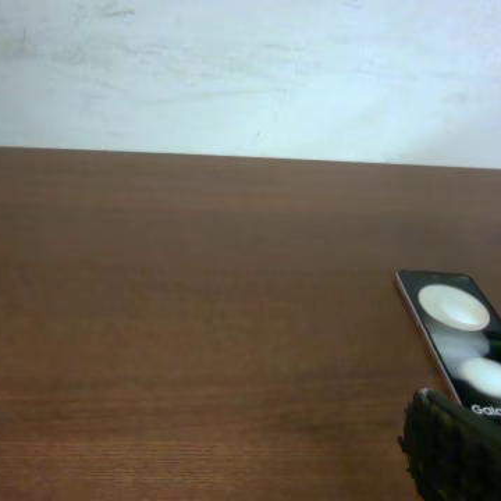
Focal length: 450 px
required lateral move for the phone - right
